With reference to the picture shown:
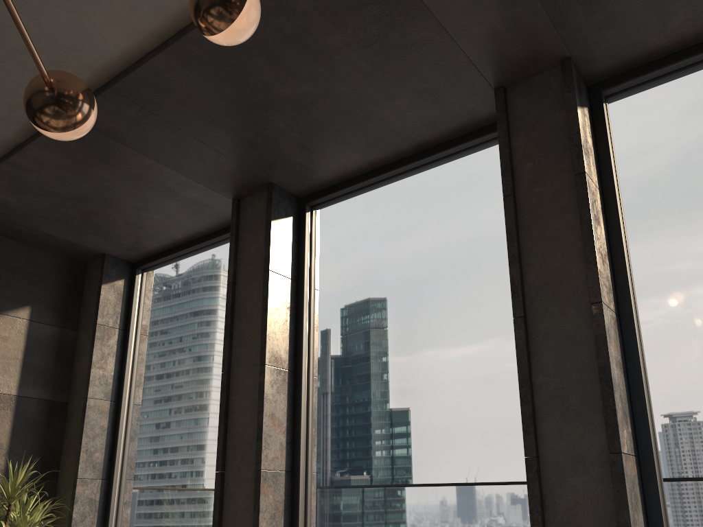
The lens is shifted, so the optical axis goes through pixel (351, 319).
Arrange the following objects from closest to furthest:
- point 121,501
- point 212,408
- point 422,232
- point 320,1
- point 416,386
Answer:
1. point 320,1
2. point 416,386
3. point 422,232
4. point 212,408
5. point 121,501

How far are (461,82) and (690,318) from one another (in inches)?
60.1

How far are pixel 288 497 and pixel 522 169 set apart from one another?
2.20m

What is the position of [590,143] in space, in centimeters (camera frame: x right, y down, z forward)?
(111, -81, 281)

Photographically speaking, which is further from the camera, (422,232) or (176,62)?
(422,232)

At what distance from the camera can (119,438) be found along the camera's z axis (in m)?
4.75

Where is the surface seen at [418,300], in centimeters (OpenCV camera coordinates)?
(37, -10, 337)

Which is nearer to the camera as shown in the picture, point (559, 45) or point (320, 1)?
point (320, 1)

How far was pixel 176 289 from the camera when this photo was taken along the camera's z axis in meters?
4.81

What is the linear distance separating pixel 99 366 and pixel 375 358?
8.24ft

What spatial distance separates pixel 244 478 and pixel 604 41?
289cm

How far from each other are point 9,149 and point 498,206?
2888 mm

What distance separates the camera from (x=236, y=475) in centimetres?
354

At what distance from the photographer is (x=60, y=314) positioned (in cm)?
495

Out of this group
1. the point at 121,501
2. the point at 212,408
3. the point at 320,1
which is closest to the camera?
the point at 320,1

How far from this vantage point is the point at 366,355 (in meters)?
3.50

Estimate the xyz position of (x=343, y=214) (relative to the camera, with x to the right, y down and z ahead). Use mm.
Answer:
(-51, -670, 3878)

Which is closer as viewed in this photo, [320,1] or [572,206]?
[320,1]

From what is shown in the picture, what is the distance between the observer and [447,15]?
8.46 ft

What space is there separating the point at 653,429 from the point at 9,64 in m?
3.39

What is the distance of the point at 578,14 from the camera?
2.58 m

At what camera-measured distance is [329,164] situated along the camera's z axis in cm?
371

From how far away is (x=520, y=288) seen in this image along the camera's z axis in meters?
2.69
